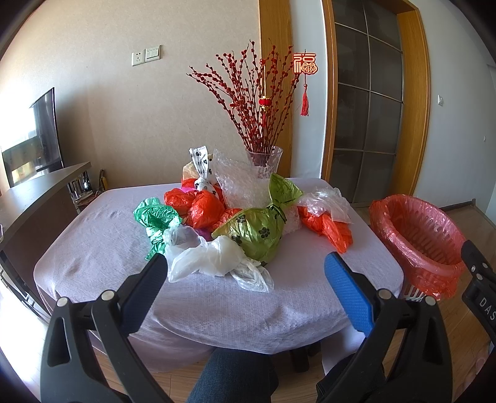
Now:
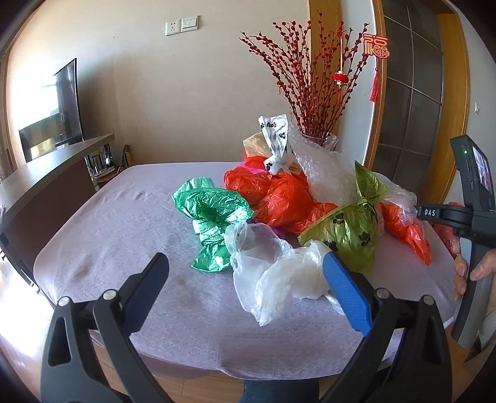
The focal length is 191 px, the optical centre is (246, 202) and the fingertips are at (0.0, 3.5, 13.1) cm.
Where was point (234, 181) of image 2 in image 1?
[170, 199]
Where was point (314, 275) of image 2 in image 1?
[214, 258]
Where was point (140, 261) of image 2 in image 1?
[113, 259]
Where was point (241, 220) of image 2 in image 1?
[174, 225]
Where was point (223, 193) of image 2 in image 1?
[164, 208]
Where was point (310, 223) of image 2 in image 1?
[221, 223]
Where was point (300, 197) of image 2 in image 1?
[212, 206]
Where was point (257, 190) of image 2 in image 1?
[185, 204]
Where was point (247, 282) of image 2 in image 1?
[171, 262]
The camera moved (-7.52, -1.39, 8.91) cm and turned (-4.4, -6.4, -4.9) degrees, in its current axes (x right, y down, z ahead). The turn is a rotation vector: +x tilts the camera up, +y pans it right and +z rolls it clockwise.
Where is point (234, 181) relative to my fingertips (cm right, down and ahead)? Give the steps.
In image 1: (170, 199)
Lens distortion: too large to triangulate
Depth ≈ 21.6 cm
Right of the camera = (x − centre x) × depth / focal length = (234 − 246) × 21.6 / 191 = -1.4 cm
Down from the camera = (y − centre y) × depth / focal length = (181 − 202) × 21.6 / 191 = -2.4 cm
Offset = (right, down, depth) − fingertips = (-1.4, -2.4, 21.6) − (0.0, 3.5, 13.1) = (-1.4, -5.9, 8.5) cm
Between the fingers? no
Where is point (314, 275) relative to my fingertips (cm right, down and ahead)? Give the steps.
In image 1: (214, 258)
Lens distortion: too large to triangulate
Depth ≈ 14.6 cm
Right of the camera ≈ 5.7 cm
Down from the camera ≈ 6.2 cm
Offset = (right, down, depth) − fingertips = (5.7, 6.2, 14.6) − (0.0, 3.5, 13.1) = (5.7, 2.7, 1.5) cm
Between the fingers? no
